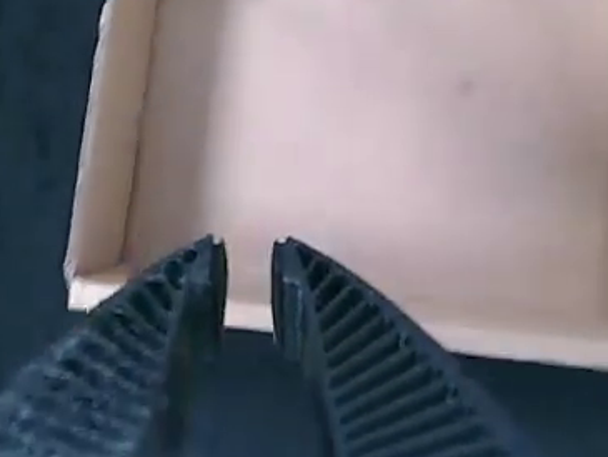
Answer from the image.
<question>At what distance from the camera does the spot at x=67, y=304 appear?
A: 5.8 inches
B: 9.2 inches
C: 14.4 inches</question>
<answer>B</answer>
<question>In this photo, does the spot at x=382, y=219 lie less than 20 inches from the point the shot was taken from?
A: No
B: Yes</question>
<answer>B</answer>
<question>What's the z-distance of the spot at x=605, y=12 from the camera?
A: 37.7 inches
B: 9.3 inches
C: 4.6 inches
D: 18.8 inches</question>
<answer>B</answer>
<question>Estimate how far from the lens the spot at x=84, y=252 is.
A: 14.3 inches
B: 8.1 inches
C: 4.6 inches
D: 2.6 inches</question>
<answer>B</answer>
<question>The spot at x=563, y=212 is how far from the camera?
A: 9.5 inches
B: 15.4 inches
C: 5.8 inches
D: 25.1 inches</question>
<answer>A</answer>
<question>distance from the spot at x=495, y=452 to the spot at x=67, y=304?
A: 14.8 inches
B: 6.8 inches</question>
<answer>B</answer>
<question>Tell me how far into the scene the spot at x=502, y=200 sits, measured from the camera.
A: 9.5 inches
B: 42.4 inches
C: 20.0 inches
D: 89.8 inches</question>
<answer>A</answer>
